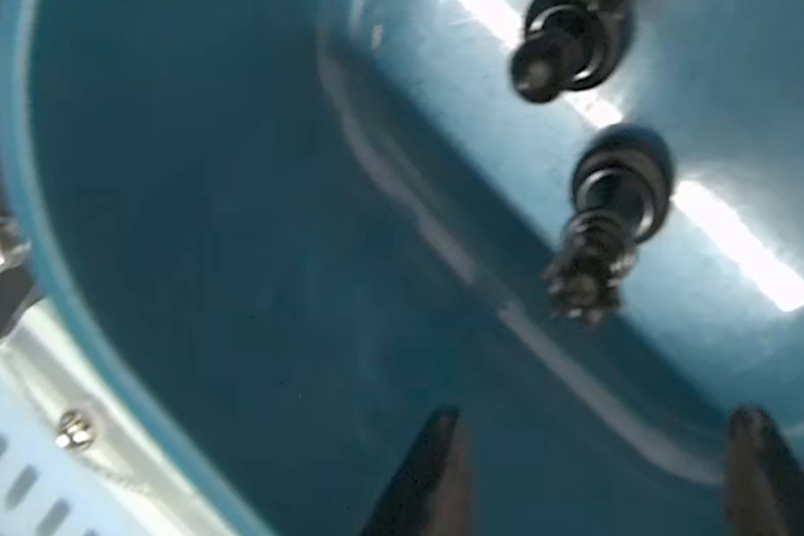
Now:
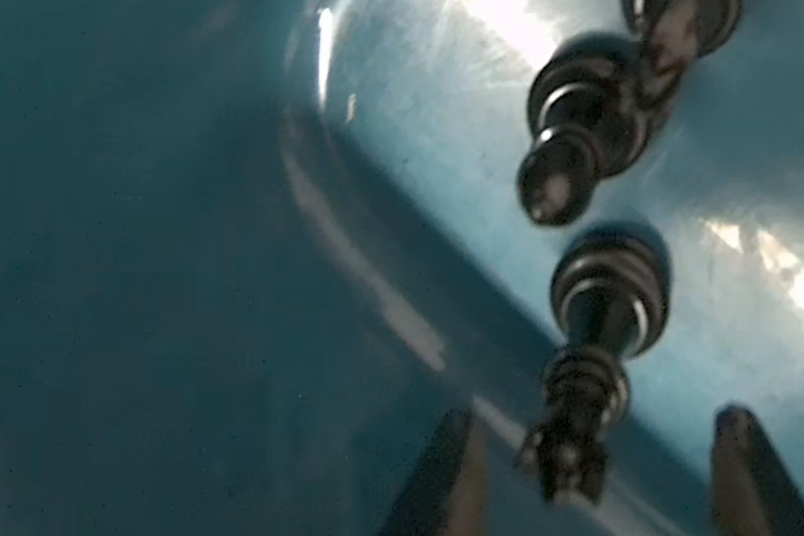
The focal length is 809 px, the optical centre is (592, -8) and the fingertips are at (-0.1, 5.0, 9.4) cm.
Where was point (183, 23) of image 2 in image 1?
out of view
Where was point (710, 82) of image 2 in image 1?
[674, 9]
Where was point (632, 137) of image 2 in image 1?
[609, 45]
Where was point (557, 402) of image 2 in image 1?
[577, 247]
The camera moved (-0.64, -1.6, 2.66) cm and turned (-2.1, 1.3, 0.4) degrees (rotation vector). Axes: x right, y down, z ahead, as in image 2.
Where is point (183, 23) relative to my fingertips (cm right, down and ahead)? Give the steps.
Match in image 1: out of view, so can't triangulate
Depth by eye ≈ 10.9 cm
Right of the camera = (x − centre x) × depth ÷ focal length = (183 − 592) × 10.9 ÷ 809 = -5.5 cm
Down from the camera = (y − centre y) × depth ÷ focal length = (23 − (-8)) × 10.9 ÷ 809 = 0.4 cm
From the fingertips = (right, down, depth) − fingertips = (-5.5, 0.4, 10.9) − (-0.1, 5.0, 9.4) = (-5.4, -4.6, 1.5) cm
Would closing now pinch that exact spot? no
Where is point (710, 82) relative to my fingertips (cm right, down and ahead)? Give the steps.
Match in image 1: (674, 9)
Lens distortion: small
With the camera's turn undone = (674, 9) rotated by (2.1, -1.3, -0.4) degrees = (656, -21)
Shift in y = -21 − 82 = -103 px
Pixels from centre = -21 − (-8) = -13 px
Depth = (focal length × move down − pixels from centre × move ahead) ÷ shift = (809 × (-1.6) − (-13) × 2.66) ÷ (-103) = (-1294.4 − (-34.58)) ÷ (-103) = -1259.82 ÷ (-103) = 12.2 cm
Right of the camera = (x − centre x) × depth ÷ focal length = (710 − 592) × 12.2 ÷ 809 = 1.8 cm
Down from the camera = (y − centre y) × depth ÷ focal length = (82 − (-8)) × 12.2 ÷ 809 = 1.4 cm
From the fingertips = (right, down, depth) − fingertips = (1.8, 1.4, 12.2) − (-0.1, 5.0, 9.4) = (1.9, -3.6, 2.8) cm
Would closing now pinch that exact spot? no
